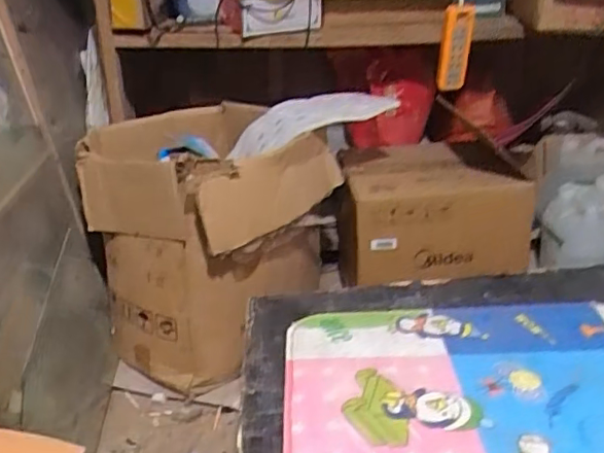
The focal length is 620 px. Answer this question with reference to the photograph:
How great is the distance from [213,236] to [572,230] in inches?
32.44

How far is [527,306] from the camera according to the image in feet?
2.950

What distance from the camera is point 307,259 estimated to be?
4.211ft

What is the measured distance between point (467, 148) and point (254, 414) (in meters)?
0.945

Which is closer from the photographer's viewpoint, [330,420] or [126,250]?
[330,420]

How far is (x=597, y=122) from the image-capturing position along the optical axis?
1583 mm

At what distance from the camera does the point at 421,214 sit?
119.9 cm

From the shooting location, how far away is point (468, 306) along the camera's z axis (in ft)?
2.983

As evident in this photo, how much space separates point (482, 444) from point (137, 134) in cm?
82.3

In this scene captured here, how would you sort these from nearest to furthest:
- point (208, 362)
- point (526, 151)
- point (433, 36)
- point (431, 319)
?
point (431, 319) → point (208, 362) → point (433, 36) → point (526, 151)

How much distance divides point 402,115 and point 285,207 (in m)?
0.627

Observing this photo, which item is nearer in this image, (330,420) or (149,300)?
(330,420)

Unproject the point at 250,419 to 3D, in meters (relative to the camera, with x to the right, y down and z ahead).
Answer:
(-0.060, 0.224, 0.721)

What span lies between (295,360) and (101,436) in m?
0.492

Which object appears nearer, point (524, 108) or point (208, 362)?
point (208, 362)

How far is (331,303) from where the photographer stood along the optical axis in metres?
0.943

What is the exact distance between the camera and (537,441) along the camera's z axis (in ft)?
2.146

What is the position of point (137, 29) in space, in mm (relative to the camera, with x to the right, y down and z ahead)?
(-332, -397, 1244)

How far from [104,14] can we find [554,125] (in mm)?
1099

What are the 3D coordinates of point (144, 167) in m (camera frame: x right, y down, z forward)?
(-0.271, -0.102, 1.062)

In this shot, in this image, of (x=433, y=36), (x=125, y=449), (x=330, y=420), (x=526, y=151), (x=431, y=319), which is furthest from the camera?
(x=526, y=151)

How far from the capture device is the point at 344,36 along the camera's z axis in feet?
4.407

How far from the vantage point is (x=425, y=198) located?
1.191 meters
